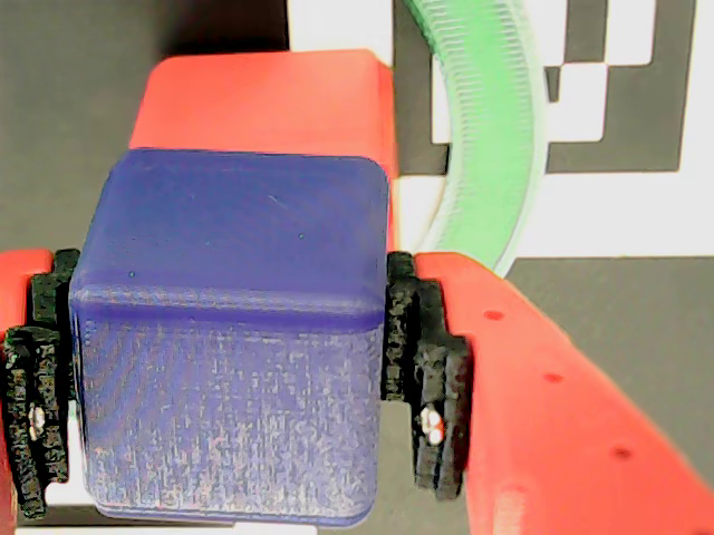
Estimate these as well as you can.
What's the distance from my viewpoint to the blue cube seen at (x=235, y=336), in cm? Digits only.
9.6
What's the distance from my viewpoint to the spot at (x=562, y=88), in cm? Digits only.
16.9
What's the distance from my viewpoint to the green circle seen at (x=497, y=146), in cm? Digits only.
17.1
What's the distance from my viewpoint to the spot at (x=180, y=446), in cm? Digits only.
10.2
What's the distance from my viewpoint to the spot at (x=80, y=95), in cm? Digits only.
17.6
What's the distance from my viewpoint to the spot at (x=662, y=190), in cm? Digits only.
17.8
